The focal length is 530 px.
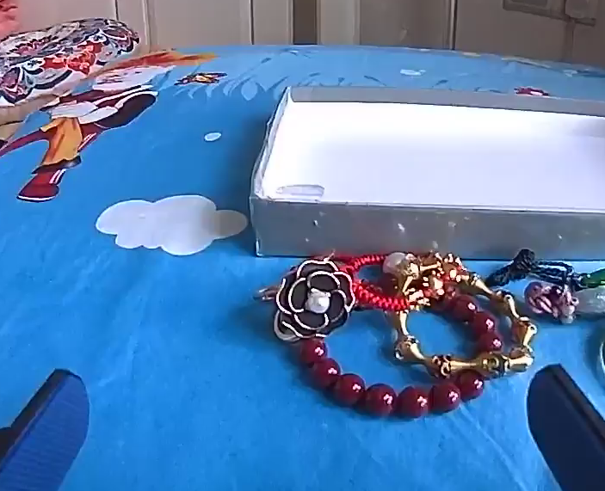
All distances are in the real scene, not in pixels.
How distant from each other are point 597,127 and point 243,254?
30.2cm

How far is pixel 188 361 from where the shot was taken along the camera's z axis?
0.681ft

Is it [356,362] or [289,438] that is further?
[356,362]

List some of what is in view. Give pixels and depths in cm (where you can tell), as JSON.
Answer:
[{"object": "gold bamboo-link bracelet", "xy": [461, 339]}, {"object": "patterned cushion", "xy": [35, 68], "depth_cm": 66.7}, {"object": "empty grey tray", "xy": [500, 235], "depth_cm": 24.4}, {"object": "dark red bead bracelet", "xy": [401, 395]}, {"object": "black flower brooch", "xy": [314, 306], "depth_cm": 19.7}]

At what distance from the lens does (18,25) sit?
1.073 meters

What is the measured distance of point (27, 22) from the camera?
42.68 inches

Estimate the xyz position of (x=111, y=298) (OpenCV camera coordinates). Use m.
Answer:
(-0.090, 0.026, 0.239)

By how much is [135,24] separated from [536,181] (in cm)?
95.3

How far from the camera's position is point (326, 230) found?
250 millimetres

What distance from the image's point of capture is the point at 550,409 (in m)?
0.094

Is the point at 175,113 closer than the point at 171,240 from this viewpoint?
No

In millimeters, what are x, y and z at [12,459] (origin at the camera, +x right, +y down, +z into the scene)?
(-48, 36, 74)

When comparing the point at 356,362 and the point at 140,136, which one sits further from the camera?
the point at 140,136

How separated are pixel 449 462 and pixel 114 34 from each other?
0.810m

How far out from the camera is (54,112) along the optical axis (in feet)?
1.444

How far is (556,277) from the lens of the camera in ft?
0.787

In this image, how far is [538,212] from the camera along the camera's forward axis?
9.26 inches

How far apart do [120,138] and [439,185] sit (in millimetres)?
242
